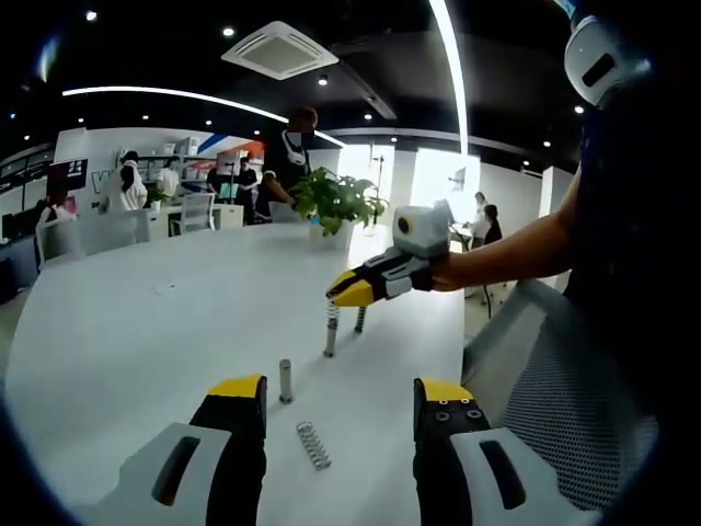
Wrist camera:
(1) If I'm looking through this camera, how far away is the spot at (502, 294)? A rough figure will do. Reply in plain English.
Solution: It's roughly 317 centimetres from the lens.
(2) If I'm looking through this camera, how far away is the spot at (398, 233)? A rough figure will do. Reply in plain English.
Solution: It's roughly 32 centimetres from the lens.
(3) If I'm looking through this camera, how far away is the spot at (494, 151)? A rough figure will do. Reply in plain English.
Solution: It's roughly 414 centimetres from the lens.
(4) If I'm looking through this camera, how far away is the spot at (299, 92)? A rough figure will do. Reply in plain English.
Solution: It's roughly 339 centimetres from the lens.
